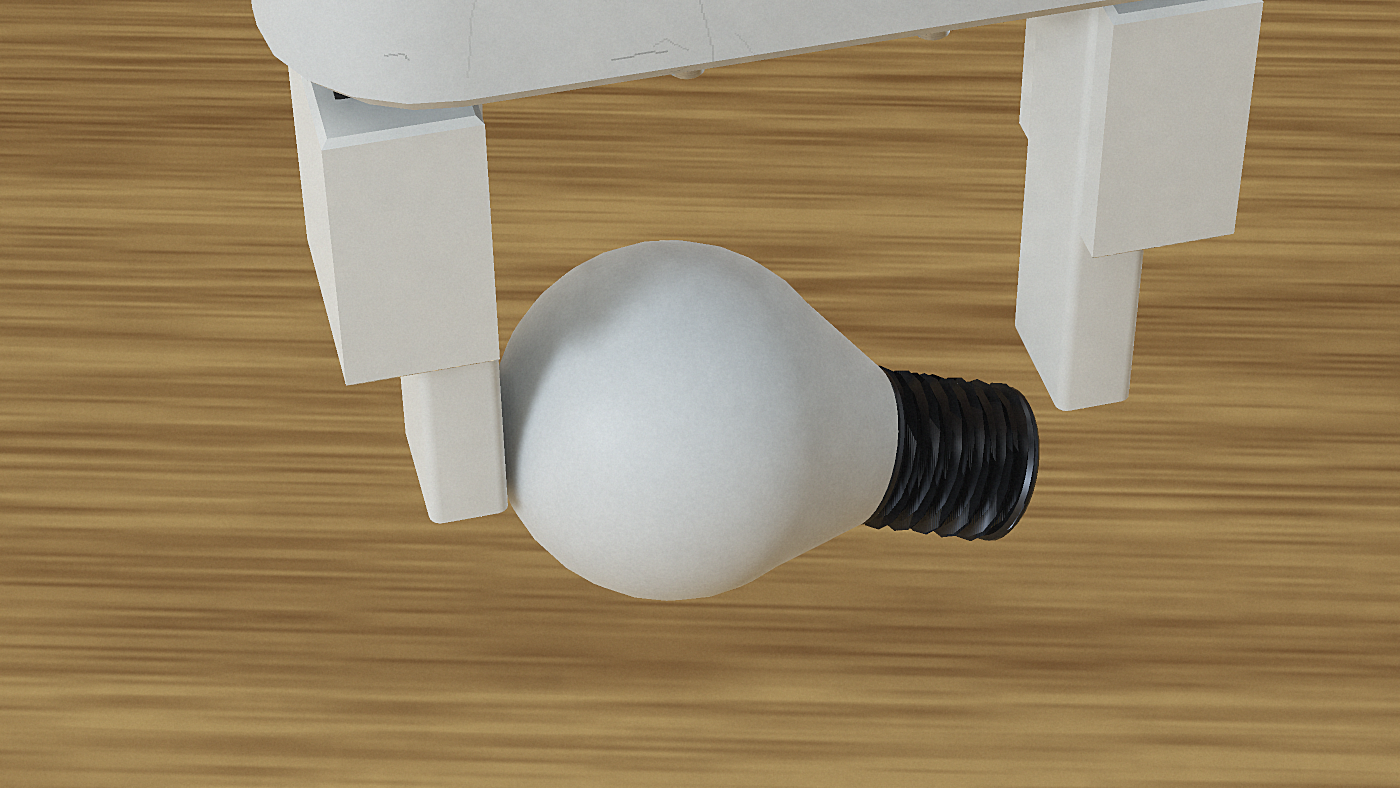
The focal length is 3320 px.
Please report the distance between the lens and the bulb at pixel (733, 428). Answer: 19.0 in.
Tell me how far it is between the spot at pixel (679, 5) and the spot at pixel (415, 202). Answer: 1.9 in.
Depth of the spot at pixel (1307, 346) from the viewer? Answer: 28.1 in.
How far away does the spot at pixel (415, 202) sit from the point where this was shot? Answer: 17.6 in.
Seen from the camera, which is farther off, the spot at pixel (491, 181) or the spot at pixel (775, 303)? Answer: The spot at pixel (491, 181).
